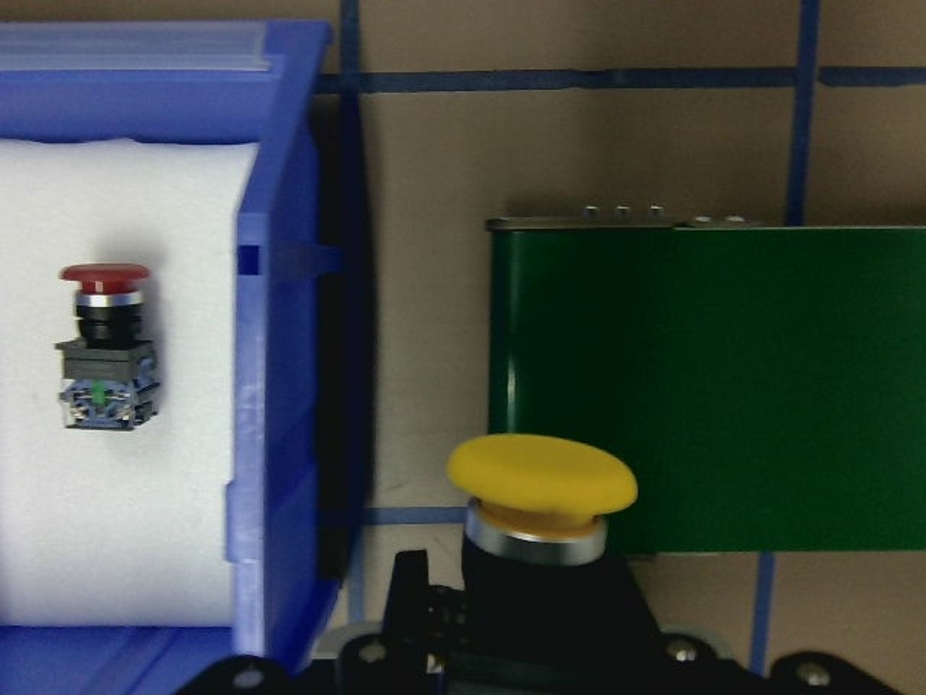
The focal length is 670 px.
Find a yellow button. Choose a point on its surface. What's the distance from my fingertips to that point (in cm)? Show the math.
Where the fingertips would meet: at (518, 591), depth ≈ 16.0 cm
Yellow button: at (570, 481), depth ≈ 13.8 cm
Ahead = object depth - fingertip depth = 13.8 - 16.0 = -2.2 cm
Right of the fingertips ≈ 0.9 cm
Down from the fingertips ≈ -3.0 cm
Total distance = sqrt(ahead^2 + right^2 + down^2) = sqrt((-2.2)^2 + 0.9^2 + (-3.0)^2) = 3.8 cm
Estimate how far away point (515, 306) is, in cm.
30.2
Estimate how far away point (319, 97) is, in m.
0.36
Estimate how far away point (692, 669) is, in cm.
10.7
